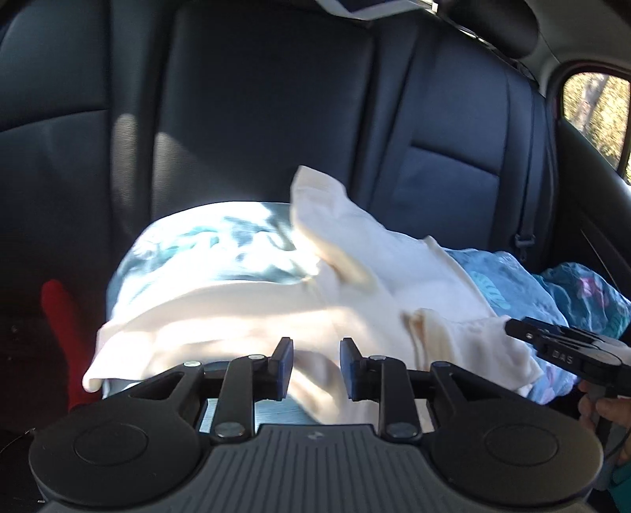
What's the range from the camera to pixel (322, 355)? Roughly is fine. Around 0.18 metres.
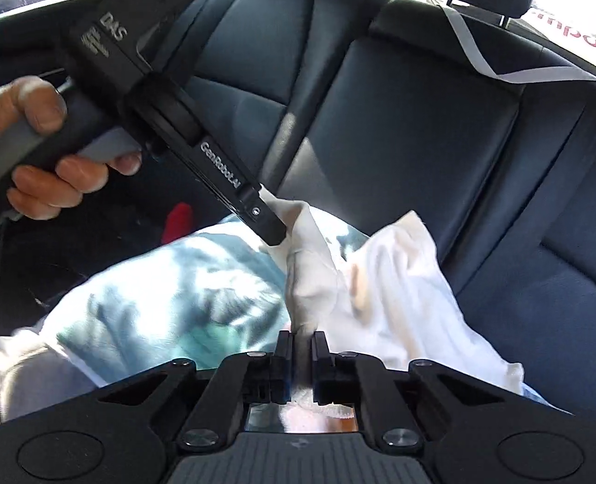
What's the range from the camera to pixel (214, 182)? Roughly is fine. Around 0.17 metres.
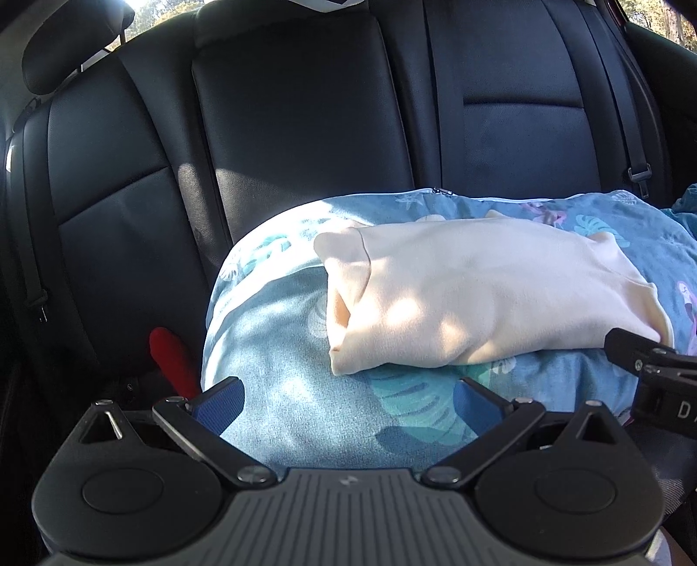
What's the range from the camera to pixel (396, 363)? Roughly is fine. Around 0.20 metres.
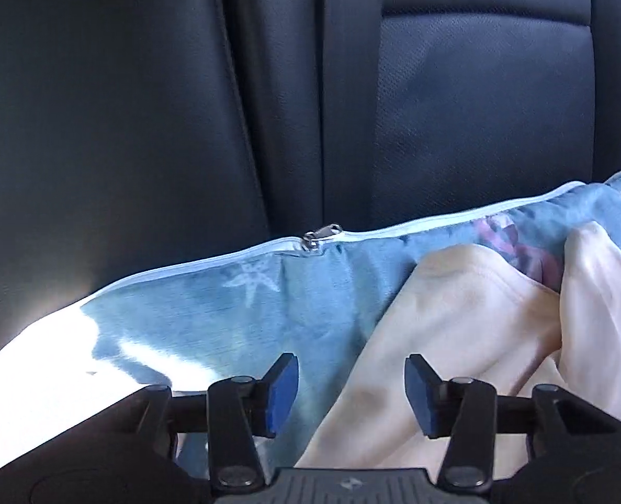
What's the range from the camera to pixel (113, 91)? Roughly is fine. Around 0.17 metres.
